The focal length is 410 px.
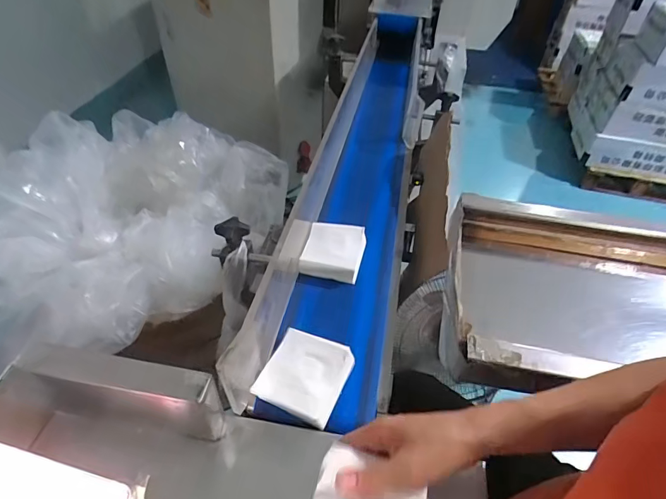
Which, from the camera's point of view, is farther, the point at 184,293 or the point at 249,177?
the point at 249,177

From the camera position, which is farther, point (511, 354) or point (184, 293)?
point (184, 293)

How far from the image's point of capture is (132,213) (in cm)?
97.1

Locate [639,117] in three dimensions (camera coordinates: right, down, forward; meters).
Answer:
(1.515, -0.651, 2.015)

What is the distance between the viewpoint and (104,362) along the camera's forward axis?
0.411m

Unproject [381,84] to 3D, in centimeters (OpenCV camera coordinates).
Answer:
(13.9, -47.6, 117.6)

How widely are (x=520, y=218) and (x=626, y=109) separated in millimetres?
1901

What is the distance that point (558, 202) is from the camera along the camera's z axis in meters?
2.493

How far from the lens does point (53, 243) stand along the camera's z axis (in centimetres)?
83.3

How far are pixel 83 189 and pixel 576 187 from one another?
252.3cm

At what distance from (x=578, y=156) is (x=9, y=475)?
273.4 centimetres

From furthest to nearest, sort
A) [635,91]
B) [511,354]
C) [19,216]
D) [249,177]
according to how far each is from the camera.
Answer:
[635,91]
[249,177]
[19,216]
[511,354]

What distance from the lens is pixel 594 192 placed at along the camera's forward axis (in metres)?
2.386

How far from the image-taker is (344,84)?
4.022 feet

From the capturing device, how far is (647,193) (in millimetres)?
2291

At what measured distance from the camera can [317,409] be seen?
47.1cm

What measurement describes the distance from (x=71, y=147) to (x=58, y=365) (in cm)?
73.7

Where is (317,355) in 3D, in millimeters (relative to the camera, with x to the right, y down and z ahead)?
(-19, 133, 511)

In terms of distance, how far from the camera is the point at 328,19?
2110mm

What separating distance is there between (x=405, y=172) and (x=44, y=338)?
746 millimetres

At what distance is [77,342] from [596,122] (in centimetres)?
258.6

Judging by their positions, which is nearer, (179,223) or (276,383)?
(276,383)

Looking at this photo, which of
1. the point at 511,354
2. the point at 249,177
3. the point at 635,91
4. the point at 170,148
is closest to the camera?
the point at 511,354
